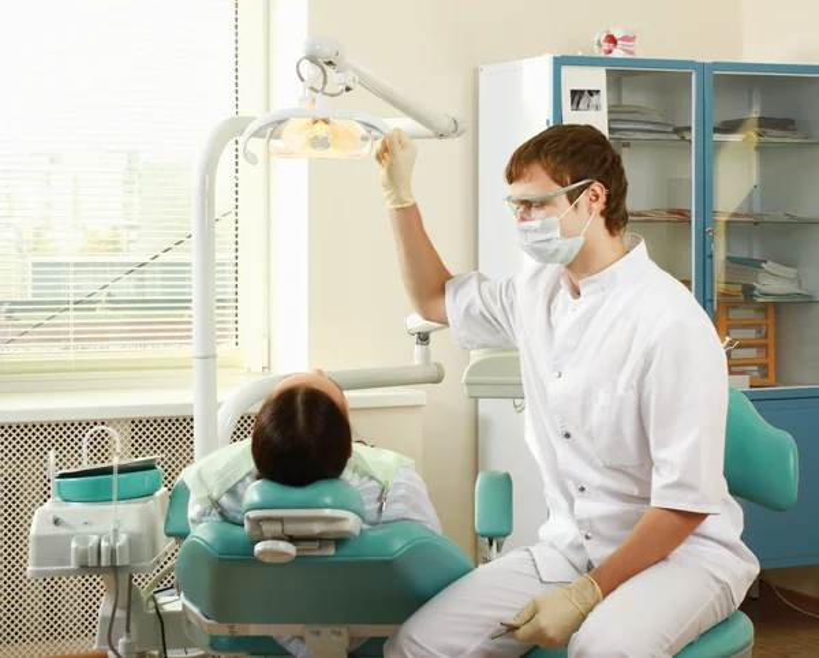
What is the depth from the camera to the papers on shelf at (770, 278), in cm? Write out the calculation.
Opposite edges: (718, 283), (812, 299)
Physical size across the view ≈ 30.6 cm
Size in pixels = √((812 - 718)² + (299 - 283)²) = 95 px
Focal length ≈ 1120 px
Distance = focal length × physical size / size in pixels = 1120 × 30.6 / 95 = 360.8 cm
